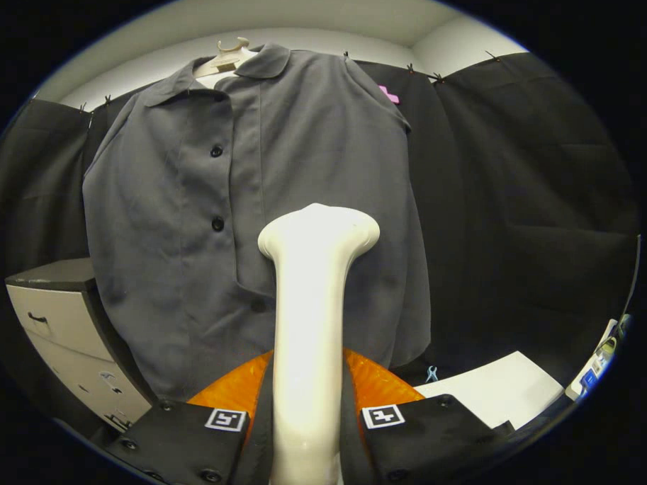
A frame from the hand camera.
1. What depth would a depth sensor at the camera report for the little light blue clip at pixel (431,374) in centimetres?
about 96.8cm
2. Could you estimate how far the spot at (279,383) is from the camera in centimetres?
about 8.9cm
3. How far back from the lens is the dark grey short-sleeved button-front shirt at pixel (244,204) in centimetres?
about 23.6cm
4. The spot at (290,356) or the spot at (123,163): which one is nearer the camera?
the spot at (290,356)
5. Distance of the spot at (439,106) relative to the spot at (290,356) in centimetres?
about 143.5cm
6. how far away is the spot at (208,267) from the camera in this shot
I need it in centimetres.
about 22.9cm
7. the depth at the spot at (235,90) in centimetres?
about 23.4cm
8. What's the distance to the spot at (439,106) from the camera position in centimetres?
about 95.4cm
